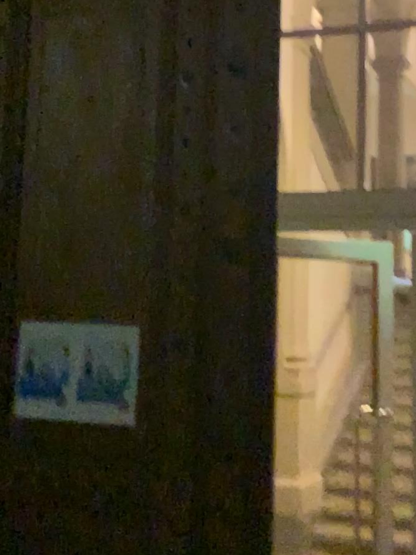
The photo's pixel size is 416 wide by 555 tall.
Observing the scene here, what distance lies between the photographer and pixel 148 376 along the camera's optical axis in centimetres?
308

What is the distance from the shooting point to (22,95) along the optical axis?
131 inches

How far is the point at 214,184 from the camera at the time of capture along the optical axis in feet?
9.91

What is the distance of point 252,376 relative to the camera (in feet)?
9.66

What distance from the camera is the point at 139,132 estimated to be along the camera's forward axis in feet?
10.3

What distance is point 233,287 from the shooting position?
117 inches

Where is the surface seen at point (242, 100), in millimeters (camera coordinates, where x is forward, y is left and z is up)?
(3006, -104, 537)

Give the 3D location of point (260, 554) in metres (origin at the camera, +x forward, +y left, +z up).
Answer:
(2.92, -0.15, -0.78)

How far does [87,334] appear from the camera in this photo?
10.4 ft

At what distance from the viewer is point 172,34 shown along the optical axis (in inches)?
123

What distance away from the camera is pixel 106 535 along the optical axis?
10.2 ft
